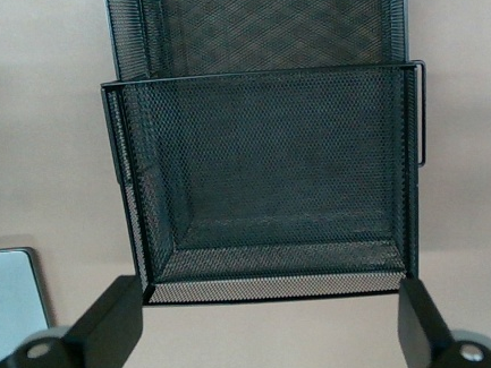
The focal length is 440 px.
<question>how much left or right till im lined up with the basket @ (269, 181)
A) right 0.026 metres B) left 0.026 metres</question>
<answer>B)</answer>
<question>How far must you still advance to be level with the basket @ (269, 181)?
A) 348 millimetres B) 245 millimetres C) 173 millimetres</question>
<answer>A)</answer>
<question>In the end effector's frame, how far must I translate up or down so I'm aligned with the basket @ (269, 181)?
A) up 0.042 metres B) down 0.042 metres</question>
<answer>B)</answer>
